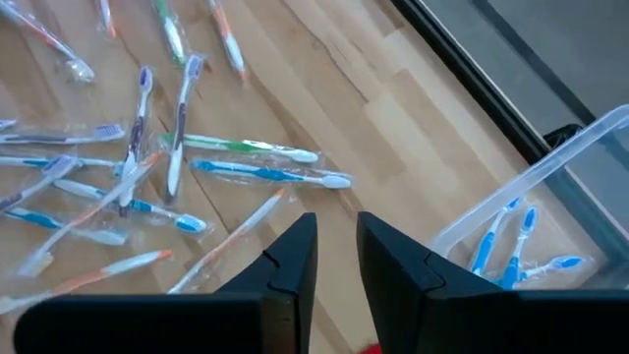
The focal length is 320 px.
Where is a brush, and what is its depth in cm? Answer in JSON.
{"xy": [228, 168], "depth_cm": 36.7}
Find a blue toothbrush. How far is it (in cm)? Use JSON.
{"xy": [512, 270], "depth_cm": 35.5}
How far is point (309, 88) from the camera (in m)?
0.411
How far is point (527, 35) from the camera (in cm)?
155.7
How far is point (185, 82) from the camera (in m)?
0.393
